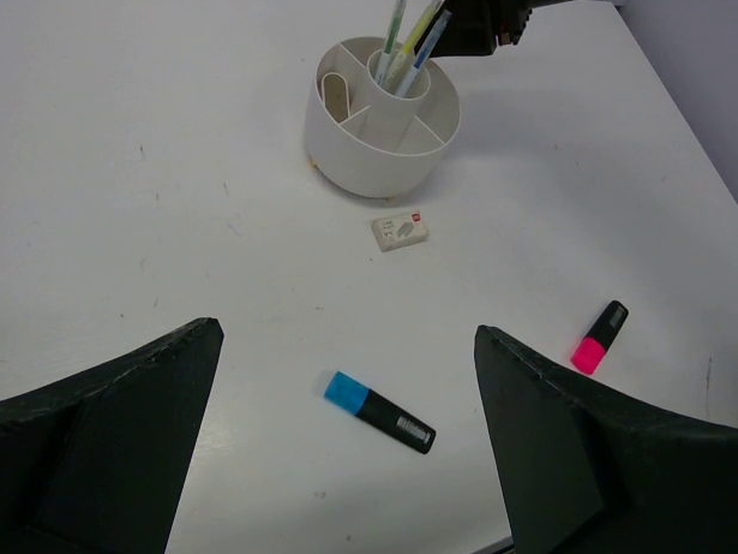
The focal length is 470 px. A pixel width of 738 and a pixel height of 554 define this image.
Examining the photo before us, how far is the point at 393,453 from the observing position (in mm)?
410

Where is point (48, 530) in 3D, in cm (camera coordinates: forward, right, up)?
(7.2, -5.0, -4.0)

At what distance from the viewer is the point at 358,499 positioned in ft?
1.269

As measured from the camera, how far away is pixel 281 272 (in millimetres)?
446

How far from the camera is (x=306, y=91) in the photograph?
54.2 centimetres

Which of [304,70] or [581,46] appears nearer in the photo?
[304,70]

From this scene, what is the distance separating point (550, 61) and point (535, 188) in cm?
24.9

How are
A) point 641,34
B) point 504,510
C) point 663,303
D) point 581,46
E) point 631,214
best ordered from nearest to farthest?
point 504,510 < point 663,303 < point 631,214 < point 581,46 < point 641,34

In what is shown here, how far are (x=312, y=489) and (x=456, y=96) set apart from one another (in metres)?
0.390

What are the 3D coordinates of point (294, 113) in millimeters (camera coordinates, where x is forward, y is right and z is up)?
(525, -83, 182)

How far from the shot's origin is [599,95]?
2.331 ft

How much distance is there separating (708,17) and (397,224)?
0.667 metres

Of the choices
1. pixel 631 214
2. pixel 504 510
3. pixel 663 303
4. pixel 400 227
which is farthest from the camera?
pixel 631 214

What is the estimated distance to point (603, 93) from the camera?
71.5 cm

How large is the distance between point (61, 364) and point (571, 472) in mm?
395

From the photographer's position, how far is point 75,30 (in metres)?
0.483

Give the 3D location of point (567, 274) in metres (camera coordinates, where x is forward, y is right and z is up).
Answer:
(0.550, 0.231, 0.003)

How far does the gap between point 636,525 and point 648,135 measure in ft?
2.588

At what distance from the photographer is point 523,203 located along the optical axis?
1.882ft

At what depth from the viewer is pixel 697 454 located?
0.162 ft

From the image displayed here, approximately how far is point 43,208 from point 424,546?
0.434 m

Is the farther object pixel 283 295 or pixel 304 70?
pixel 304 70

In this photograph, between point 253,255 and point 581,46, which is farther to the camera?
point 581,46
